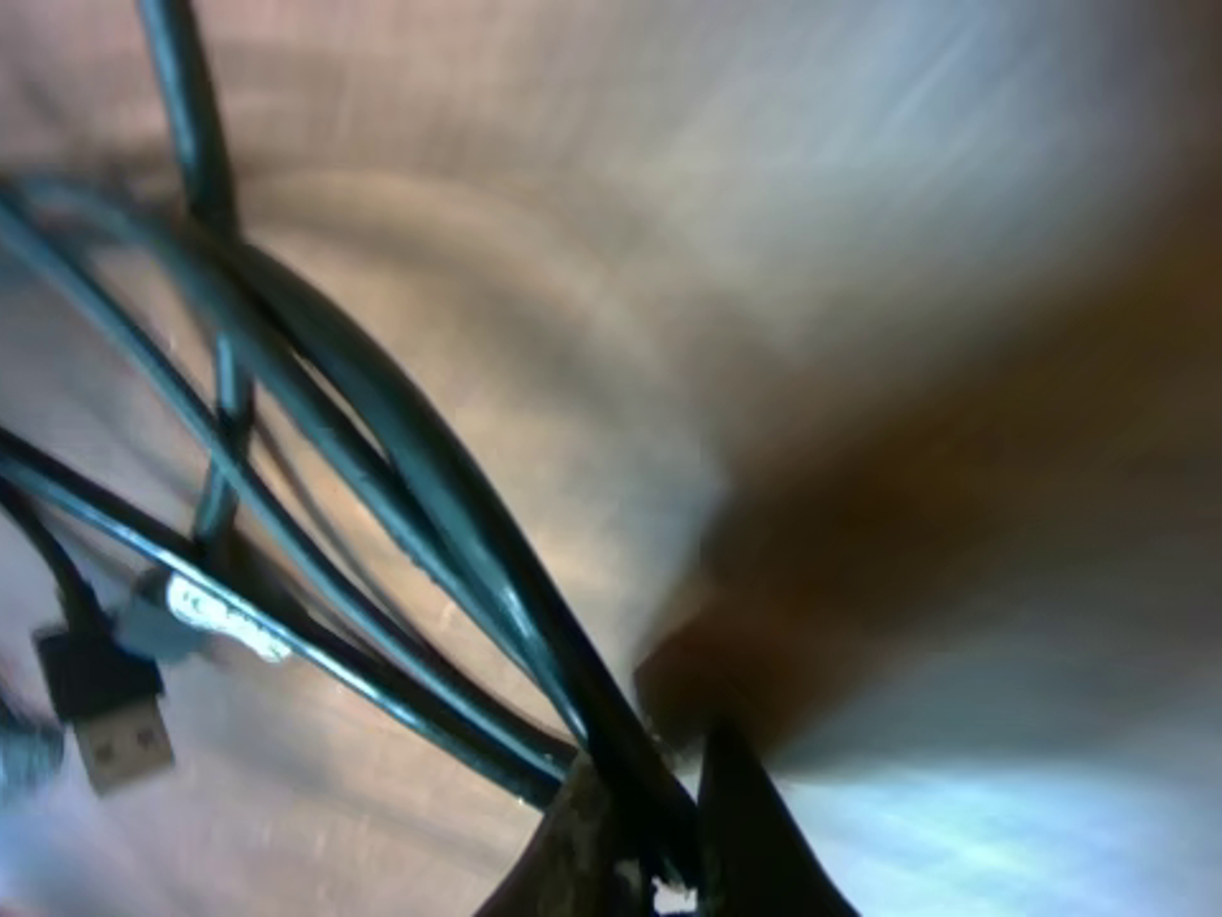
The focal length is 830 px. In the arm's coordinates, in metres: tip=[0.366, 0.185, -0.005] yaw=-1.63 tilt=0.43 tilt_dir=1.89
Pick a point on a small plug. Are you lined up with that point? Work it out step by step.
Small plug: at (103, 683)
Going straight down, the gripper lands at: (702, 734)
Gap right in the image ≈ -0.105 m
Gap up in the image ≈ -0.028 m (measured parallel to the ground, though from here the point appears above the landing spot)
Image right, in the arm's axes = (cos(yaw), sin(yaw)) = (cos(-1.63), sin(-1.63)) = (-0.059, -0.998)
Image up, in the arm's axes = (-sin(yaw), cos(yaw)) = (0.998, -0.059)
Move = gap right · image right + gap up · image up = -0.105 · (-0.059, -0.998) + (-0.028) · (0.998, -0.059) = (-0.022, 0.106) m
Target = tip + move = (0.366, 0.185) + (-0.022, 0.106) = (0.344, 0.291) m
Length of the move = √((-0.022)² + 0.106²) = 0.108 m
Lined up (within 0.02 m)? 0.108 ≥ 0.02, so no
